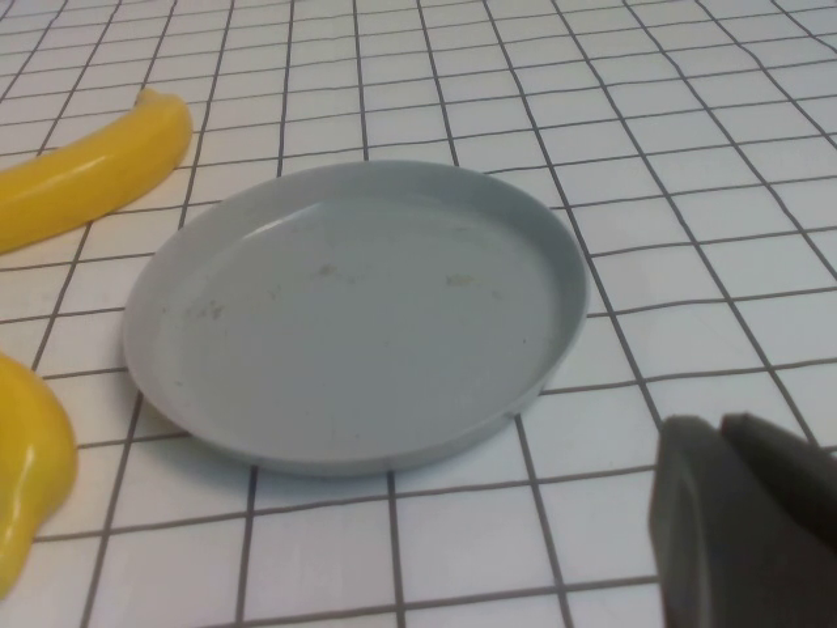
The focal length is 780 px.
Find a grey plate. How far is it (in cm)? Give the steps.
Pixel: (355, 314)
Edge pixels: (124, 339), (587, 299)
Apparent span = √((587 − 124)² + (339 − 299)²) = 465 px
Actual span ≈ 18.2 cm
Distance = focal length × actual span ÷ apparent span = 780 × 18.2 ÷ 465 = 30.5 cm
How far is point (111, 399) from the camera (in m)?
0.307
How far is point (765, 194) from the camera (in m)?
0.378
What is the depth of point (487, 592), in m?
0.237
